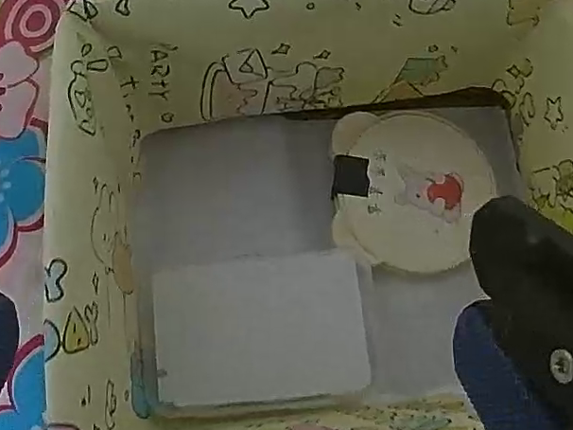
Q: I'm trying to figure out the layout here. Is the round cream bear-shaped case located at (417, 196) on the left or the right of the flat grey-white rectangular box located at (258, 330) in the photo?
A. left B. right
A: B
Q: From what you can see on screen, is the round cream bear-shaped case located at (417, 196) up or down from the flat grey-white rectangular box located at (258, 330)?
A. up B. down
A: A
